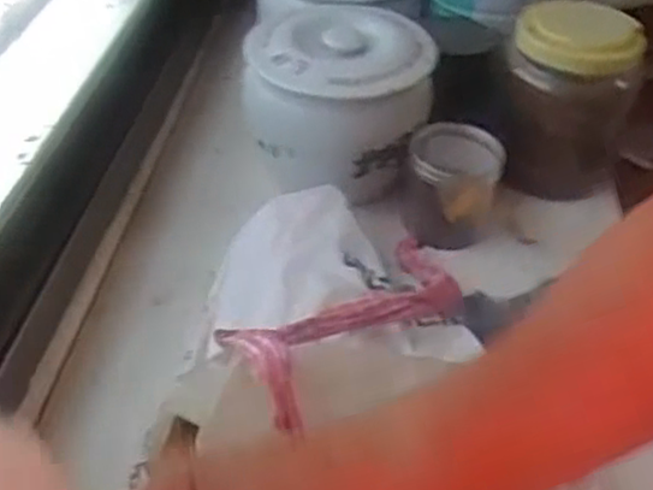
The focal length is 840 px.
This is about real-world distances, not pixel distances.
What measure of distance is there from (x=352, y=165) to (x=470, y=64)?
0.156m

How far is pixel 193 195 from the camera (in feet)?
2.628

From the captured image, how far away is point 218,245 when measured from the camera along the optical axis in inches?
30.54

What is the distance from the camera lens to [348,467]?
308 millimetres

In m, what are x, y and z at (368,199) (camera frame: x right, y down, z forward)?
(0.040, -0.044, 0.798)

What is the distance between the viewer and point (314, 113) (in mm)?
698

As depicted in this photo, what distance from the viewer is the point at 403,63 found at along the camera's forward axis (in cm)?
74.1

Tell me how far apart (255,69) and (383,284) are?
0.236m

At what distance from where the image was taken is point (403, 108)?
726 millimetres

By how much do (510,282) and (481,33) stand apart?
0.838ft

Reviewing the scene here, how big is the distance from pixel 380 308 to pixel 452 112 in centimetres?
26.8

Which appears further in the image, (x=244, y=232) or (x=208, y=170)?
(x=208, y=170)

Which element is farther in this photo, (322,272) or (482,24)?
(482,24)

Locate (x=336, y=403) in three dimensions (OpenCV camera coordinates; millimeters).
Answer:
(5, 81, 439)

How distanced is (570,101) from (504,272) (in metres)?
0.165

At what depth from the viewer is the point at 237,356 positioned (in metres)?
0.456

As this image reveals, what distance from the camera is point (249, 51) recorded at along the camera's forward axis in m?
0.750

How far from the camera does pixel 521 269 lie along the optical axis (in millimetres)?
733

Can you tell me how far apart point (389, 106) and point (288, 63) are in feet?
0.322

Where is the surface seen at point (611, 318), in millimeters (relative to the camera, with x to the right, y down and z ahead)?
(118, 30, 350)

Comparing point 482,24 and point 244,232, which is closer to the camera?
point 244,232
